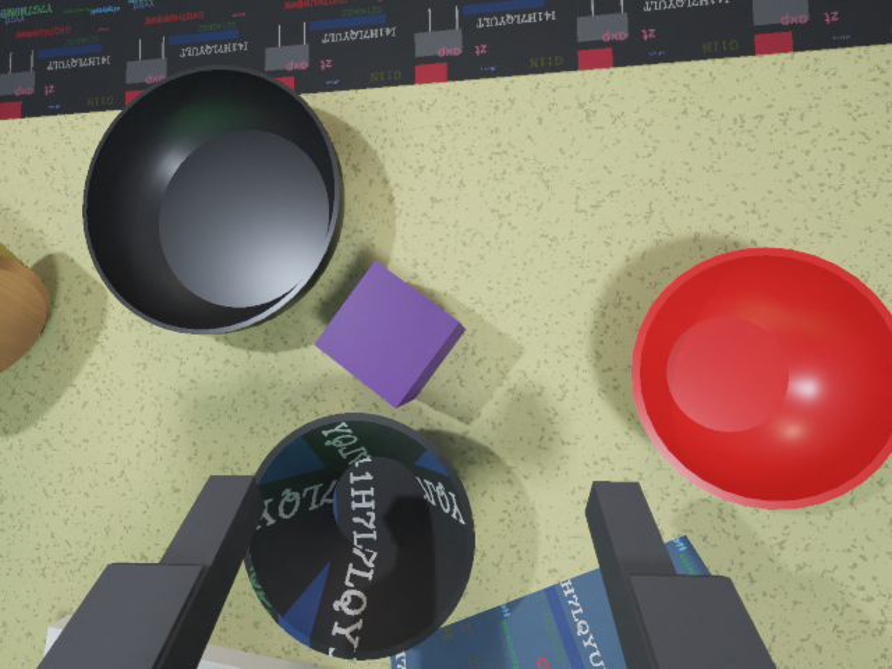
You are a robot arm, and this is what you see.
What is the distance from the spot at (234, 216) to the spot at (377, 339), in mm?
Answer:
about 107 mm
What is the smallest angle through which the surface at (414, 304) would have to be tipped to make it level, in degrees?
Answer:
about 0°
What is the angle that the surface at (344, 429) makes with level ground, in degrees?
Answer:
about 59°
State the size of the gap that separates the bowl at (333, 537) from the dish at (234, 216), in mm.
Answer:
about 47 mm
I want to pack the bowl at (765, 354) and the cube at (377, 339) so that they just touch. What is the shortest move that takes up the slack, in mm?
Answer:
about 64 mm
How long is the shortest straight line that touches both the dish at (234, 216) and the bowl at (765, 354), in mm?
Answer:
about 124 mm
